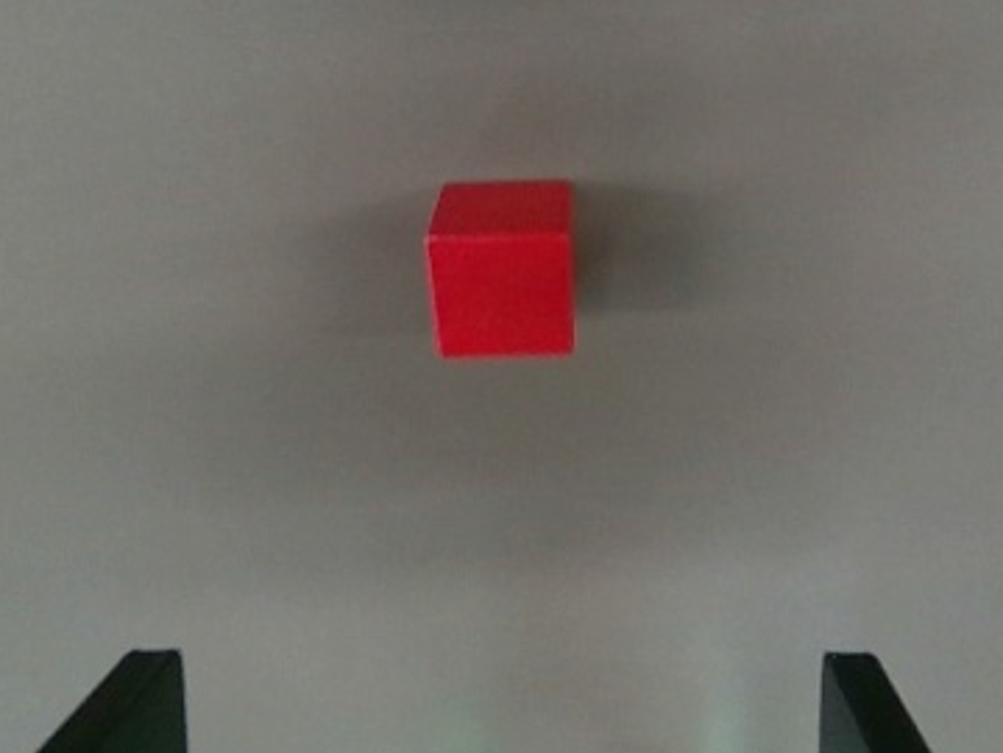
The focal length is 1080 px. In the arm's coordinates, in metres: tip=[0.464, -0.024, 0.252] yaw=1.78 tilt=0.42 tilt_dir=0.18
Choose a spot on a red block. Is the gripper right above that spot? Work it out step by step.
Red block: pixel (500, 235)
Going straight down, the gripper lands at: (551, 83)
Gap right in the image: about -0.018 m
Gap up in the image: about -0.038 m
Image right, in the arm's axes = (cos(yaw), sin(yaw)) = (cos(1.78), sin(1.78)) = (-0.208, 0.978)
Image up, in the arm's axes = (-sin(yaw), cos(yaw)) = (-0.978, -0.208)
Move = gap right * image right + gap up * image up = -0.018 * (-0.208, 0.978) + (-0.038) * (-0.978, -0.208) = (0.041, -0.010) m
Goal = tip + move = (0.464, -0.024) + (0.041, -0.010) = (0.505, -0.034) m
Length of the move = sqrt(0.041^2 + (-0.010)^2) = 0.042 m
Lined up (within 0.02 m)? 0.042 >= 0.02, so no
